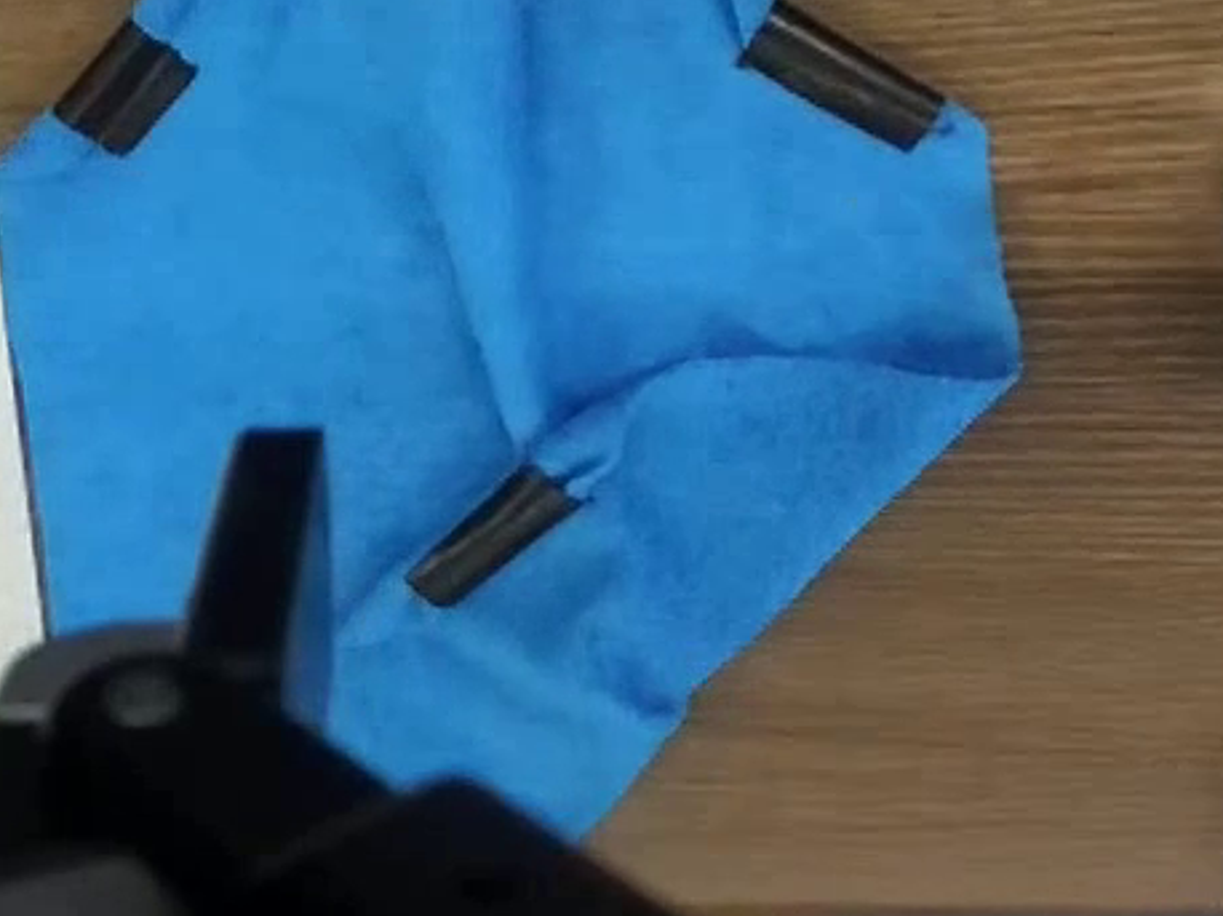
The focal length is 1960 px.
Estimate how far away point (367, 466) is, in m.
0.513
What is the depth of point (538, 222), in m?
0.485
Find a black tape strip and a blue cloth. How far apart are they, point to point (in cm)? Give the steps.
Black tape strip: pixel (805, 54), depth ≈ 46.2 cm
Blue cloth: pixel (484, 233), depth ≈ 48.1 cm
Difference in the image plane ≈ 8.7 cm
Depth difference = 48.1 − 46.2 = 1.9 cm
Straight-line distance = √(difference in the image plane² + depth difference²) = √(8.7² + 1.9²) = 8.9 cm
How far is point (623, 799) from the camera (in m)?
0.529
